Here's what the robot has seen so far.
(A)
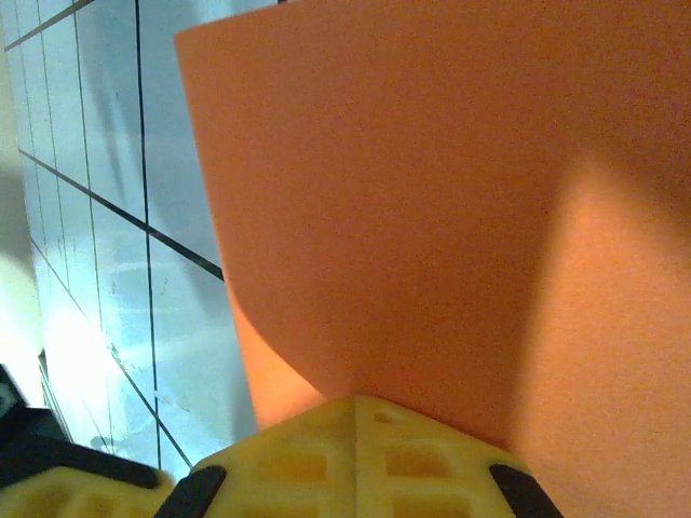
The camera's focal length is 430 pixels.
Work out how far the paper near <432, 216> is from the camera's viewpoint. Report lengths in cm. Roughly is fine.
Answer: 7 centimeters
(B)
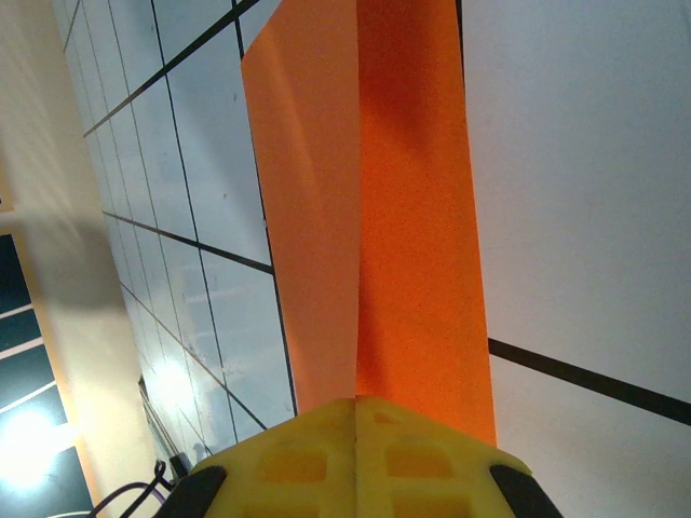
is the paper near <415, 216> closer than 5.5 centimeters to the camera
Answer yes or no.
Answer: no
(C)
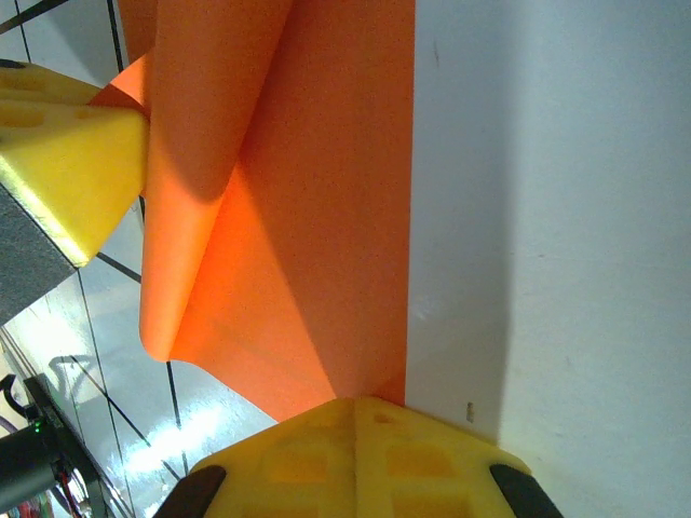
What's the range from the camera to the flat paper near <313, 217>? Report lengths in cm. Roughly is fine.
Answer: 9 centimeters
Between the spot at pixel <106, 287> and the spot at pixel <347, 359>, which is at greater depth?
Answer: the spot at pixel <106, 287>
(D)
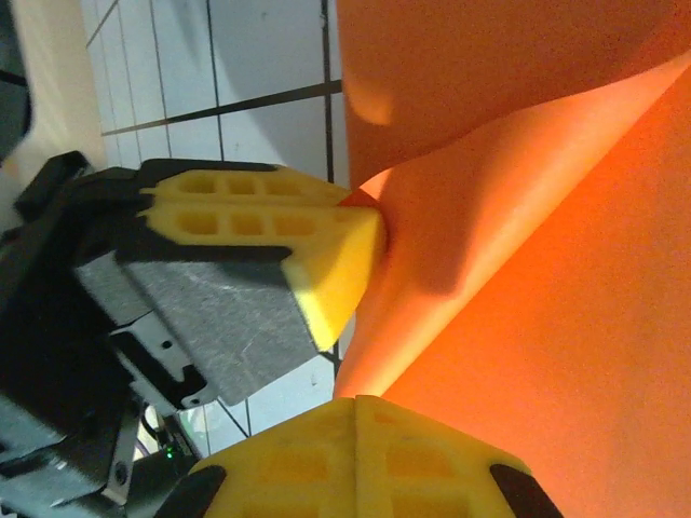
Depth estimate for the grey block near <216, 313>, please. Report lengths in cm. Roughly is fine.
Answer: 10 centimeters
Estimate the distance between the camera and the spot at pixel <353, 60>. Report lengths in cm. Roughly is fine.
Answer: 13 centimeters
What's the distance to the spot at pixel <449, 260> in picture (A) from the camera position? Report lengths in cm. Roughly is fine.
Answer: 7 centimeters
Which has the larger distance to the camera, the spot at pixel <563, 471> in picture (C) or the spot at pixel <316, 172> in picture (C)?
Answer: the spot at pixel <316, 172> in picture (C)
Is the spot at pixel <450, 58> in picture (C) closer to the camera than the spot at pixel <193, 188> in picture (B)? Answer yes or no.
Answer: yes
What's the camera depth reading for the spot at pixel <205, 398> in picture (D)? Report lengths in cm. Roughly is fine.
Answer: 13 centimeters
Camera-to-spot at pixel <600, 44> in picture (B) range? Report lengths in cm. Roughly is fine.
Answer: 7 centimeters
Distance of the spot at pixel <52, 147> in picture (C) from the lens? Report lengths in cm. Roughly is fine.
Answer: 9 centimeters
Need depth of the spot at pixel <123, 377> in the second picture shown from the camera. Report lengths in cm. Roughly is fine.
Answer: 71 centimeters
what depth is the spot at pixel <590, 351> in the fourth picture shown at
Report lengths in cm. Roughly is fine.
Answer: 9 centimeters
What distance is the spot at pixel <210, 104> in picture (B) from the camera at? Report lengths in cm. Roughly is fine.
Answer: 19 centimeters
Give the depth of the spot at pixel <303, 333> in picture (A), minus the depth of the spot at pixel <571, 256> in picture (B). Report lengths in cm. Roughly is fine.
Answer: 2 centimeters
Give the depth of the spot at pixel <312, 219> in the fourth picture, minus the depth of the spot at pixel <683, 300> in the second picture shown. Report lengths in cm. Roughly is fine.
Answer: 5 centimeters
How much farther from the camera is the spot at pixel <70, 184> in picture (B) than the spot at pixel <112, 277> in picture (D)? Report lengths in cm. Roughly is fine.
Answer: 53 centimeters
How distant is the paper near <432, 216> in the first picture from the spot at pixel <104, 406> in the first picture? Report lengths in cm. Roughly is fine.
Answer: 34 centimeters
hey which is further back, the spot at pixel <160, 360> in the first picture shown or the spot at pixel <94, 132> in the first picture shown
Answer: the spot at pixel <94, 132> in the first picture shown
